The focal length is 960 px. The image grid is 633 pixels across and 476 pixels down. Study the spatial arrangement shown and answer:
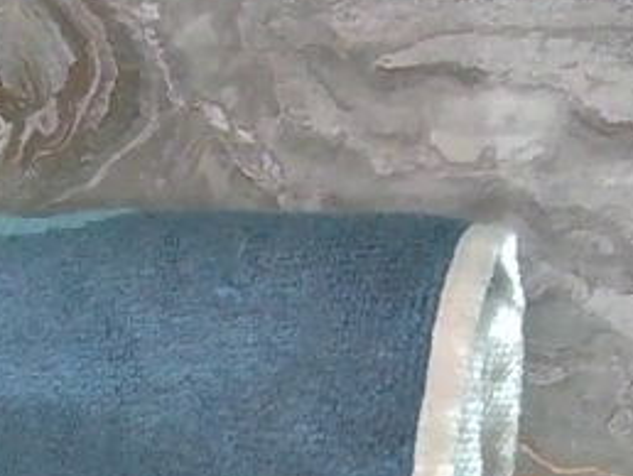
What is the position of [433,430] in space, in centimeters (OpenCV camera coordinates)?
(1.5, 2.5, 12.2)

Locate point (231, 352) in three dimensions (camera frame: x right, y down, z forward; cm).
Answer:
(-1.2, 1.7, 14.4)

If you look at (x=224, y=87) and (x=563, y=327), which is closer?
(x=563, y=327)

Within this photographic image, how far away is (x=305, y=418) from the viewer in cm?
13.3

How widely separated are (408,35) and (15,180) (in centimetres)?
8.8

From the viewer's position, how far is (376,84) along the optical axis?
184 mm

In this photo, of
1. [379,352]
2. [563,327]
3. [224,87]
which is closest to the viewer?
[379,352]

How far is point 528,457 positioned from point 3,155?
0.13 metres

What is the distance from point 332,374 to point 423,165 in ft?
0.18

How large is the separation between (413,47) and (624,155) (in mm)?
46

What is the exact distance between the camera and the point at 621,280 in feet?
0.50

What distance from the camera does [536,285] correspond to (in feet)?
0.52

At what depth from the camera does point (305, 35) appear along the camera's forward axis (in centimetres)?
19.4

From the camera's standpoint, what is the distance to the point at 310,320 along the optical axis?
0.453 feet

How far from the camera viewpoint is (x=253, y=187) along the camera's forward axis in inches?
7.27

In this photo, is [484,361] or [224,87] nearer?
[484,361]

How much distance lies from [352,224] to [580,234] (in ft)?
0.13

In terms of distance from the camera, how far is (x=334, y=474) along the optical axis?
12.8cm

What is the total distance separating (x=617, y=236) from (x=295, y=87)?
0.07 metres

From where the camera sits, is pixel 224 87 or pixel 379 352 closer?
pixel 379 352

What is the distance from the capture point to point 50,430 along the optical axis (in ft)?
0.52

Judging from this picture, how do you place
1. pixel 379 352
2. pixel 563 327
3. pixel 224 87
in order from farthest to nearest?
pixel 224 87 > pixel 563 327 > pixel 379 352

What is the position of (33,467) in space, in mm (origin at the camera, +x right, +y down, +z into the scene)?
(-46, 37, 155)
